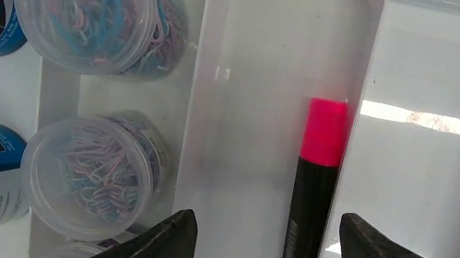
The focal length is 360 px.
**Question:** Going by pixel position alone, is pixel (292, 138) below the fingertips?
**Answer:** No.

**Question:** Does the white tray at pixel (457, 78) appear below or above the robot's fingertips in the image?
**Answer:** Above.

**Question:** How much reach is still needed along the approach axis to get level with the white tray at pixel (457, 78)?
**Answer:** 8.3 cm.

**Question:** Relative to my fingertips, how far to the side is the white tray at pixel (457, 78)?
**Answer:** Right: 10.0 cm.

